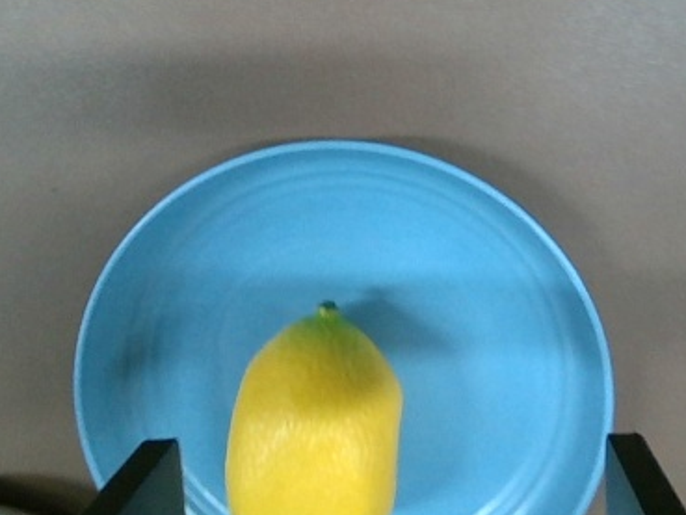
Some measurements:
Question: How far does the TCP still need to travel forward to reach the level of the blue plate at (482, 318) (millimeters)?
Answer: 110 millimeters or so.

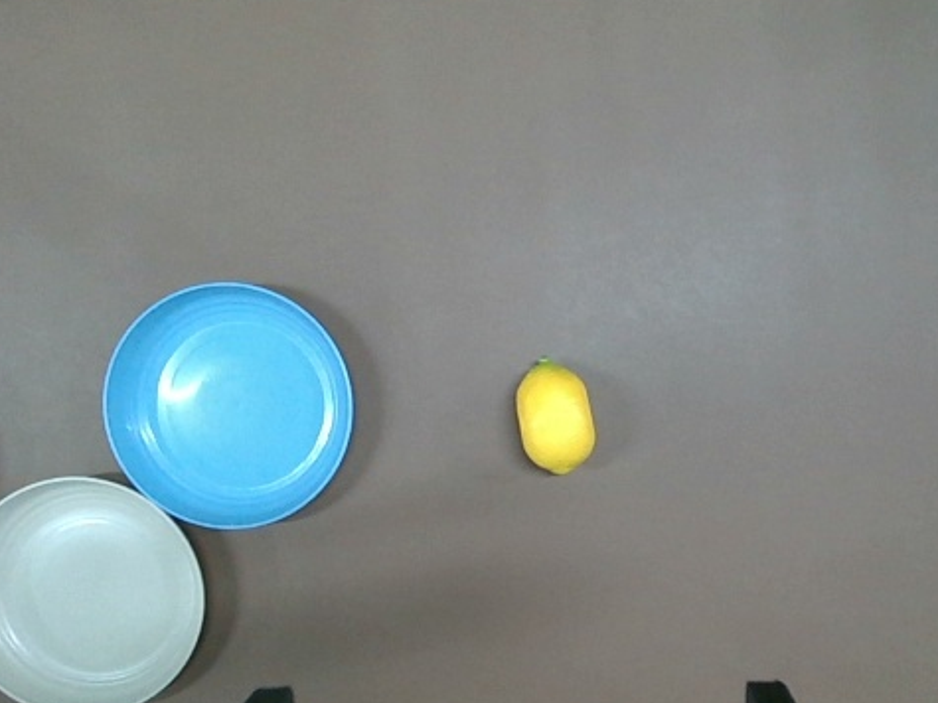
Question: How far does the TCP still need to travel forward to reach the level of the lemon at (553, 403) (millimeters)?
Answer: 426 millimeters or so.

